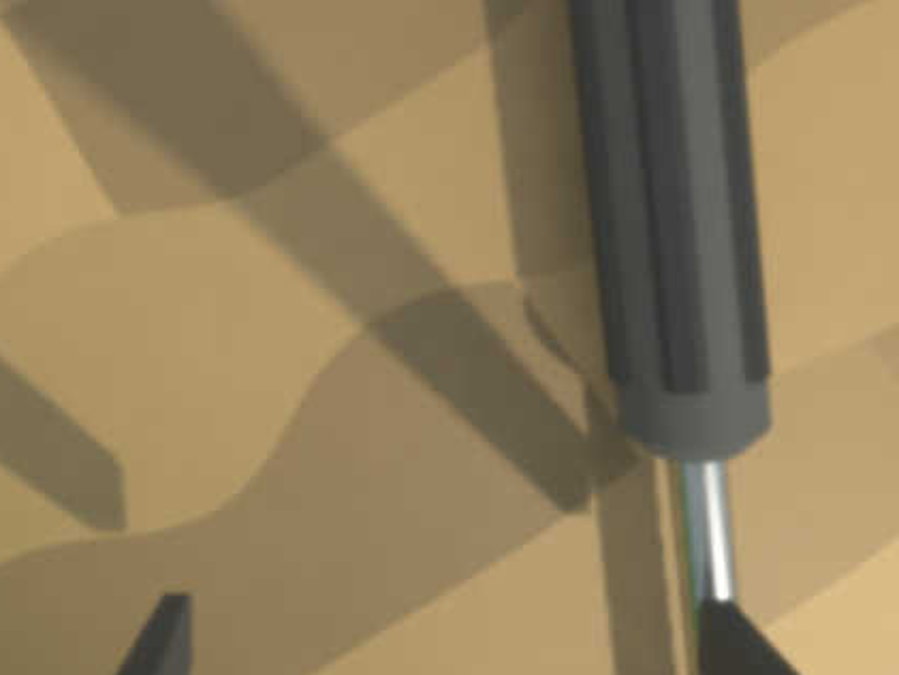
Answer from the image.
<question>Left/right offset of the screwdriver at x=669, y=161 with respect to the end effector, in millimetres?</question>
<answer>Right 24 millimetres.</answer>
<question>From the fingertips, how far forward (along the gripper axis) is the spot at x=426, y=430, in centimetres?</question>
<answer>1.4 centimetres.</answer>
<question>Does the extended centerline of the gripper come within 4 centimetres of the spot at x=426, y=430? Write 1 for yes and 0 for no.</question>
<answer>1</answer>
